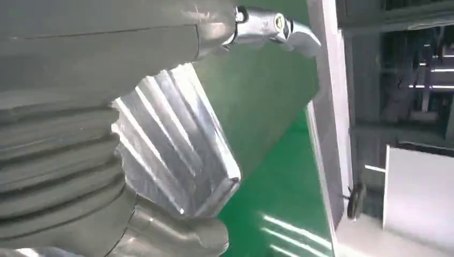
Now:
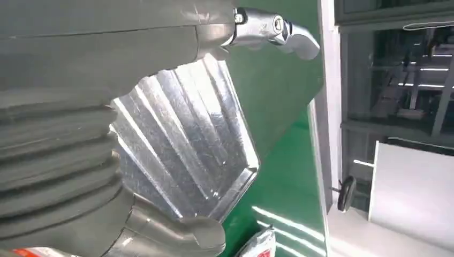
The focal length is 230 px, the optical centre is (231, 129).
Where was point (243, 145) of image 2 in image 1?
[221, 154]
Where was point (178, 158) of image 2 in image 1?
[144, 169]
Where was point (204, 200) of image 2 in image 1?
[177, 213]
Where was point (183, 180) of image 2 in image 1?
[151, 192]
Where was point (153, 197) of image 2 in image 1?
hidden
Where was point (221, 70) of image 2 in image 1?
[190, 76]
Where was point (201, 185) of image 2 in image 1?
[172, 197]
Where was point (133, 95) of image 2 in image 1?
hidden
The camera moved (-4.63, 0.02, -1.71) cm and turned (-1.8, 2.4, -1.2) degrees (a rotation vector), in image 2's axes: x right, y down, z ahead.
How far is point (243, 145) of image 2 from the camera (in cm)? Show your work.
Same point in image 1: (221, 154)
Lens distortion: small
Corrected for the turn = (221, 154) rotated by (1.8, -2.4, 1.2) degrees = (211, 146)
Parallax in x = 211 - 243 = -32 px
Pixels from centre = 211 - 231 = -20 px
Depth = (focal length * move right - pixels from centre * move ahead) / parallax = (230 * (-4.63) - (-20) * (-1.71)) / (-32) = (-1064.9 - 34.2) / (-32) = -1099.1 / (-32) = 34.3 cm
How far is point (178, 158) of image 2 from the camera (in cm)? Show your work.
Same point in image 1: (144, 169)
Lens distortion: small
Corrected for the turn = (144, 169) rotated by (1.8, -2.4, 1.2) degrees = (133, 160)
Parallax in x = 133 - 178 = -45 px
Pixels from centre = 133 - 231 = -98 px
Depth = (focal length * move right - pixels from centre * move ahead) / parallax = (230 * (-4.63) - (-98) * (-1.71)) / (-45) = (-1064.9 - 167.58) / (-45) = -1232.48 / (-45) = 27.4 cm
